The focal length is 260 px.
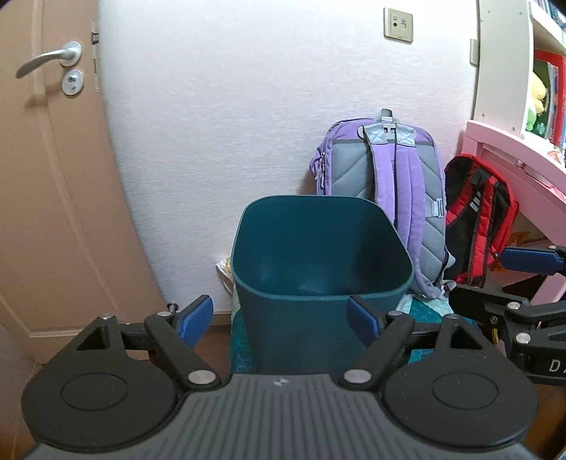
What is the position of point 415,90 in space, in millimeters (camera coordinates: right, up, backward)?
(357, 383, -548)

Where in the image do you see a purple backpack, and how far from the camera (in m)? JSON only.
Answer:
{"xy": [392, 188], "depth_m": 0.529}

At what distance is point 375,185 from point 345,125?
14.8 centimetres

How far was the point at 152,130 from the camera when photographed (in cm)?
56.5

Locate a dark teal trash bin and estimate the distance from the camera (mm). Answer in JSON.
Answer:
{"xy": [320, 304], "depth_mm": 261}

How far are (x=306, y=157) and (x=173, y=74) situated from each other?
39.0cm

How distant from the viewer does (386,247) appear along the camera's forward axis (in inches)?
14.81

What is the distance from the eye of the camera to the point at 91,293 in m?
0.62

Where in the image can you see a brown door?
(52, 177)

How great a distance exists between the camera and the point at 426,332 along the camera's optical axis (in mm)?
87

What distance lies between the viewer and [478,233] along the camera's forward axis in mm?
528

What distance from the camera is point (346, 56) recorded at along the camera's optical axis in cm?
50.2

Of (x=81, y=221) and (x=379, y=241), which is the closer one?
(x=379, y=241)

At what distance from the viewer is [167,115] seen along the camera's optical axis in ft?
1.80

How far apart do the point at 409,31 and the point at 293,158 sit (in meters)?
0.47

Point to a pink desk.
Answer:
(520,166)

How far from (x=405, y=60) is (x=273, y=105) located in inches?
14.36

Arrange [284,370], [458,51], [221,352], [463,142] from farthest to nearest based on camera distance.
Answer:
[221,352]
[463,142]
[458,51]
[284,370]

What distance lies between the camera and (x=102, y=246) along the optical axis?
1.830ft

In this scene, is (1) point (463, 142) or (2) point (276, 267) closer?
(2) point (276, 267)

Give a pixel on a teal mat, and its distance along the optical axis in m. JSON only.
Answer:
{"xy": [424, 311], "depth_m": 0.568}

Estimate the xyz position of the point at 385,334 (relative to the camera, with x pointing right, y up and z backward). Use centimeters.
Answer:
(3.7, -3.4, -8.3)
